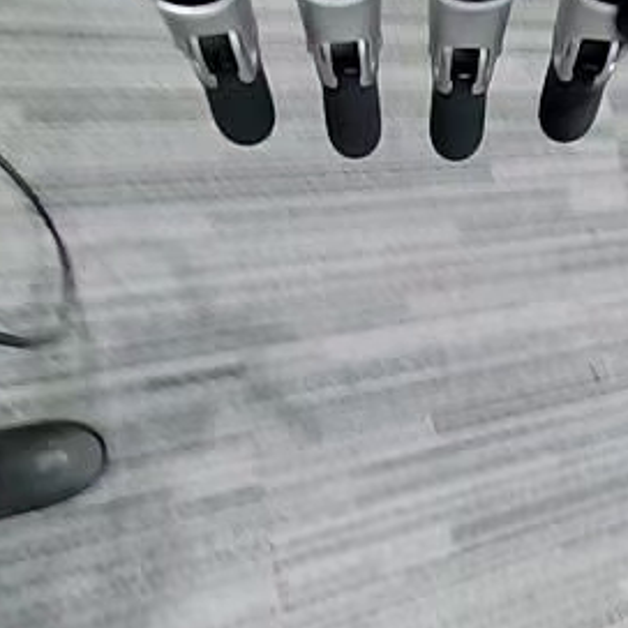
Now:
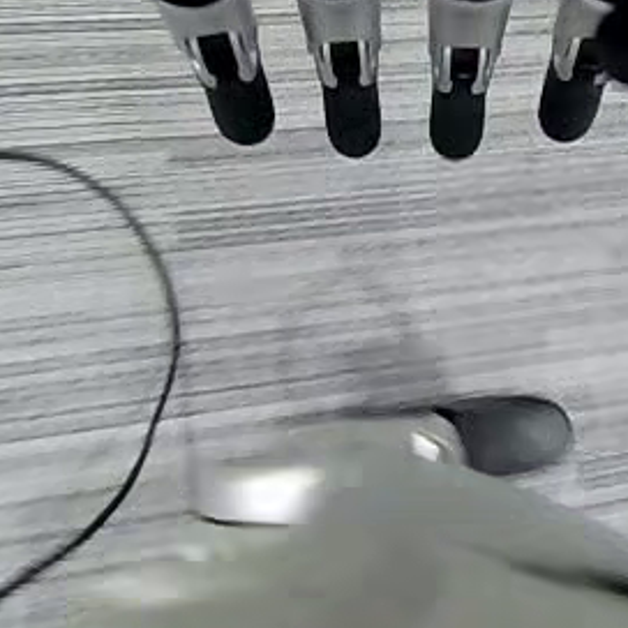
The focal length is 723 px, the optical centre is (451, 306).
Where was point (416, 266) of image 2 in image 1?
[296, 243]
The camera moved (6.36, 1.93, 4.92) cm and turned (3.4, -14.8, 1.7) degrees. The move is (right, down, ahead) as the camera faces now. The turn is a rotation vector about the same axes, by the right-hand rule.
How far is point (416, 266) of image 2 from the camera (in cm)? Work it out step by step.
In image 1: (296, 243)
Lens distortion: small
Without the rotation = (296, 243) rotated by (-3.4, 14.8, -1.7) degrees = (484, 289)
Parallax in x = 484 - 416 = 68 px
Pixels from centre = 484 - 451 = 33 px
Depth = (focal length * move right - pixels from centre * move ahead) / parallax = (723 * 6.36 - 33 * 4.92) / 68 = (4598.28 - 162.36) / 68 = 4435.92 / 68 = 65.2 cm
